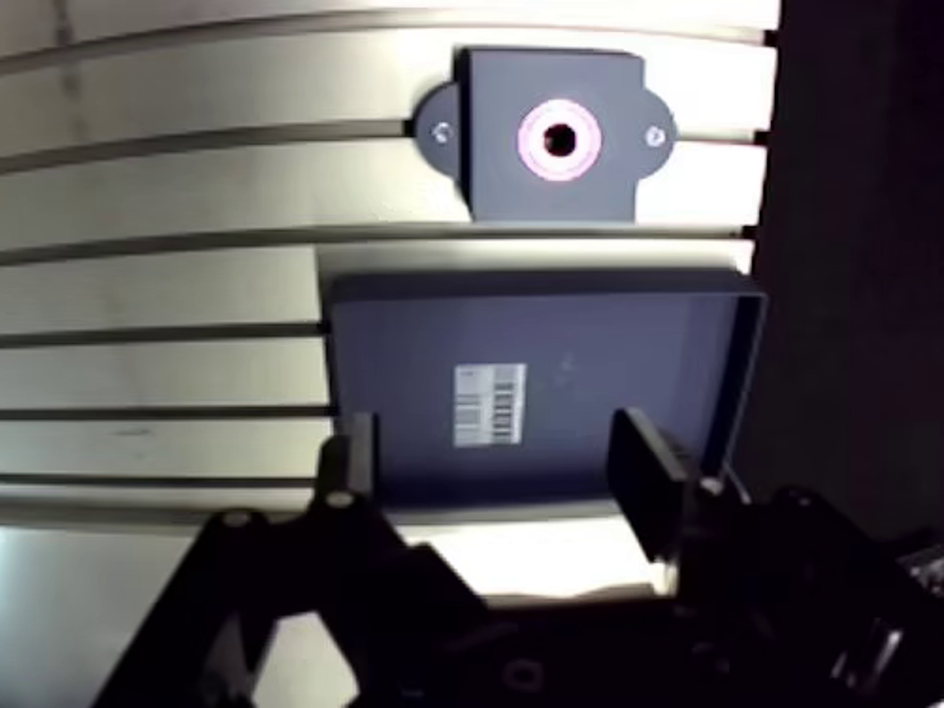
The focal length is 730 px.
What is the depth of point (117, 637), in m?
0.49
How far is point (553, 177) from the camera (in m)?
0.29
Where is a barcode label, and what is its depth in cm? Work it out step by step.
Location: (487, 383)
Opposite edges: (455, 405), (522, 405)
Span in pixels = 522 - 455 = 67 px
Actual span: about 3.6 cm
Distance = focal length * actual span / span in pixels = 730 * 3.6 / 67 = 39.2 cm
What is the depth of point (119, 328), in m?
0.36
